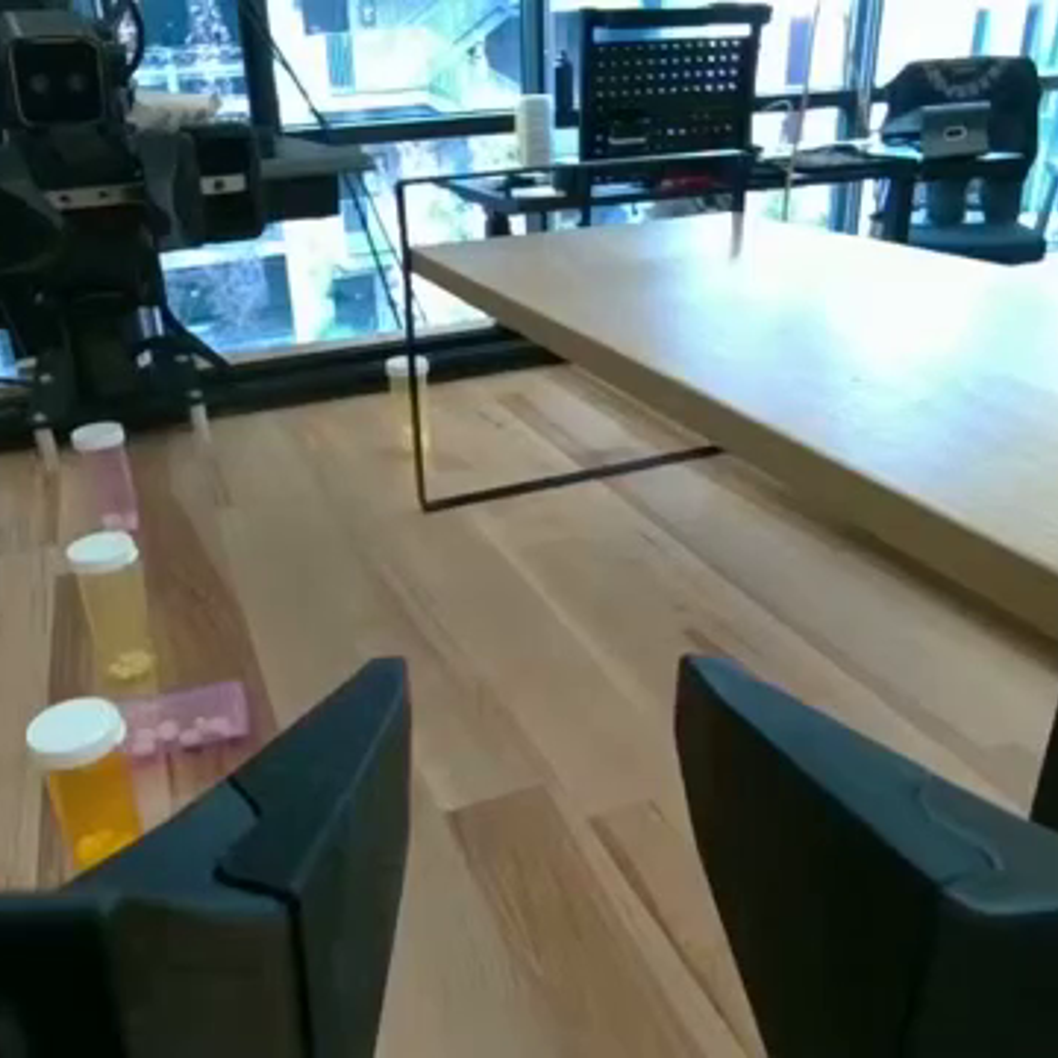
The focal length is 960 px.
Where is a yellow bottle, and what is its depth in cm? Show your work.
Position in the image: (74, 733)
Endpoints: (50, 794), (126, 765)
Size in the image = √((126 − 50)² + (794 − 765)²) = 81 px
True size ≈ 2.3 cm
Distance = focal length × true size / size in the image = 960 × 2.3 / 81 = 27.3 cm
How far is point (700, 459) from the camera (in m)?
0.59
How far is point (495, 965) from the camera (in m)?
0.27
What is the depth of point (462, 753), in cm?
35.3
